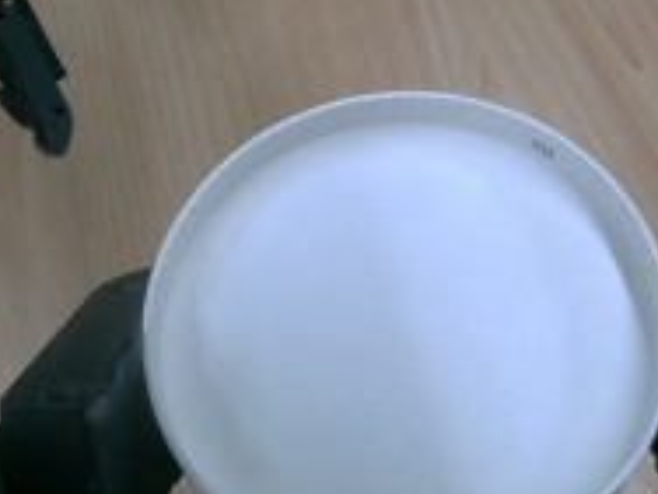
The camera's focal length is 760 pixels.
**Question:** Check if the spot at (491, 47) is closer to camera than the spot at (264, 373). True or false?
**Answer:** False

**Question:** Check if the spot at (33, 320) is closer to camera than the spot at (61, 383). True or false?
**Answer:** False

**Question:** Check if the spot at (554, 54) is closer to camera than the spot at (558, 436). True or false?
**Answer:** False

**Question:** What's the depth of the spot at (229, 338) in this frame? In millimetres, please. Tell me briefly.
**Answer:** Maybe 82 mm.

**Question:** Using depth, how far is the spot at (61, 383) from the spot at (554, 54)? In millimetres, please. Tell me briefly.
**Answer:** Approximately 286 mm.

